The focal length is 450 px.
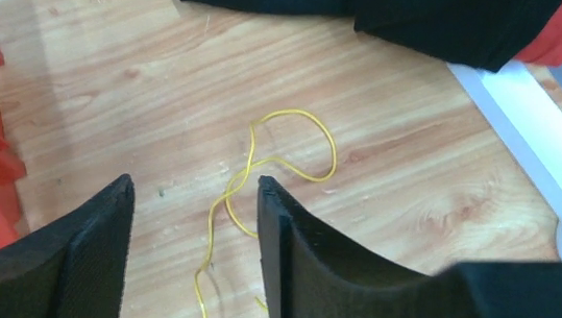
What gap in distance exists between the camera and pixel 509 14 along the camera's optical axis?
23.7 cm

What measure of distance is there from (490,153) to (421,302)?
0.931ft

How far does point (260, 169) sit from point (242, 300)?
0.079 m

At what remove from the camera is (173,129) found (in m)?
0.288

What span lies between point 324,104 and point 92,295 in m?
0.231

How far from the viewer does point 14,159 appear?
25.1cm

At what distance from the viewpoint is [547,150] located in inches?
11.13

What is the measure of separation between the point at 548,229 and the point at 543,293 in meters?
0.288

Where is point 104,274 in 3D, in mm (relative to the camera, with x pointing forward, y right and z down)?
(103, -42, 27)

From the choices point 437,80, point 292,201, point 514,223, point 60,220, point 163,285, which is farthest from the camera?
point 437,80

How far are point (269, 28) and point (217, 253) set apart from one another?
160 millimetres

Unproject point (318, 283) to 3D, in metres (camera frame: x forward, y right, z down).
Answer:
(0.068, 0.005, 0.018)

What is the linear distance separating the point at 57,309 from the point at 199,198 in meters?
0.205

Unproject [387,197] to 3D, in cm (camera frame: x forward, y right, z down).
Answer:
(28.6, 6.3, 2.3)

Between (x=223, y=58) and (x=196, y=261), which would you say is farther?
(x=223, y=58)

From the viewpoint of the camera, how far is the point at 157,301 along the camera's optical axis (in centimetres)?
25.5

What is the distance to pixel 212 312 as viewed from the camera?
256 millimetres

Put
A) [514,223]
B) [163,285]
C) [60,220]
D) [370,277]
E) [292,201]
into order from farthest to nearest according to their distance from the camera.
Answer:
[514,223]
[163,285]
[292,201]
[60,220]
[370,277]

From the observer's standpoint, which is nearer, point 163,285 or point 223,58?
point 163,285

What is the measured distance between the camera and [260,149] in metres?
0.289

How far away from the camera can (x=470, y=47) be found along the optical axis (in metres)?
0.267

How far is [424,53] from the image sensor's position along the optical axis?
294mm

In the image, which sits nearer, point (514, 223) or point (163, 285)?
point (163, 285)
